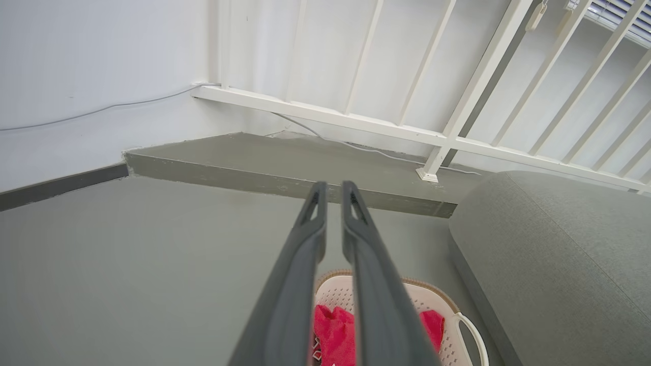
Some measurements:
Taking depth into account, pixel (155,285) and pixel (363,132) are 88 cm apart.
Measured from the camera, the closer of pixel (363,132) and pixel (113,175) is pixel (113,175).
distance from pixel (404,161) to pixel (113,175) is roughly 100 cm
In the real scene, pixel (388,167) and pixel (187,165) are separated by 69 cm, point to point.
